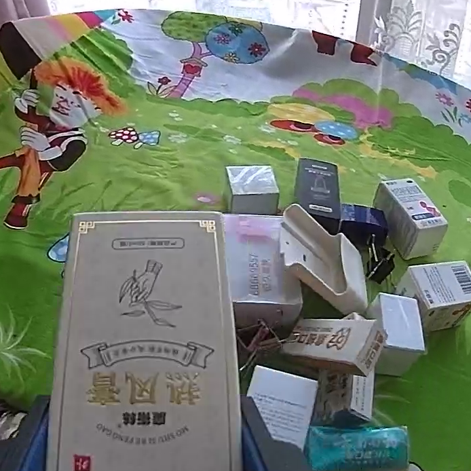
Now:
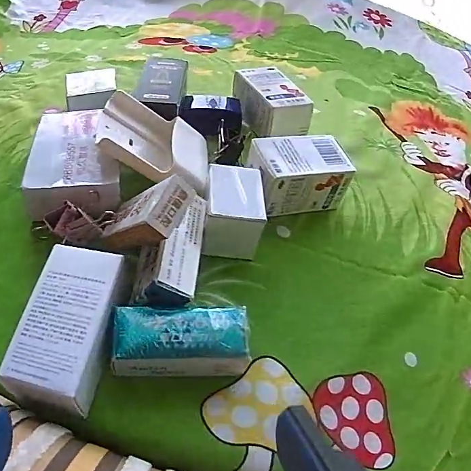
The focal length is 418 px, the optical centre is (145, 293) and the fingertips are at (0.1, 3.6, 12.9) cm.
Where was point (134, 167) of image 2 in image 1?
[314, 288]
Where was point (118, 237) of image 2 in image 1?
[309, 361]
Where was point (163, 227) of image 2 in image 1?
[365, 368]
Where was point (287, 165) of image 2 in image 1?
[437, 295]
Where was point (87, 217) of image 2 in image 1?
[276, 336]
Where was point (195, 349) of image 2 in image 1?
[372, 464]
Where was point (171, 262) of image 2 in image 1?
[357, 390]
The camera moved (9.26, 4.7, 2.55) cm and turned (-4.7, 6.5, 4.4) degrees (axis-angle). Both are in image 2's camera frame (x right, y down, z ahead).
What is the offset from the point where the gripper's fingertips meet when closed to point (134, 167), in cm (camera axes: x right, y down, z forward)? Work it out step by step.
Match in image 1: (314, 288)
Lens distortion: too large to triangulate
Depth ≈ 26.1 cm
Right of the camera ≈ -0.8 cm
Down from the camera ≈ -8.1 cm
From the fingertips = (right, down, depth) - fingertips = (-0.8, -8.1, 26.1) - (0.1, 3.6, 12.9) = (-0.9, -11.7, 13.2) cm
Is that point where the fingertips would close? no
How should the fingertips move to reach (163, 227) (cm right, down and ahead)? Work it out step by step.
Match in image 1: (365, 368)
Lens distortion: too large to triangulate
Depth ≈ 19.7 cm
Right of the camera = (x - centre x) × depth / focal length = (163 - 145) × 19.7 / 418 = 0.8 cm
Down from the camera = (y - centre y) × depth / focal length = (227 - 293) × 19.7 / 418 = -3.1 cm
From the fingertips = (right, down, depth) - fingertips = (0.8, -3.1, 19.7) - (0.1, 3.6, 12.9) = (0.7, -6.7, 6.8) cm
Is that point where the fingertips would close? no
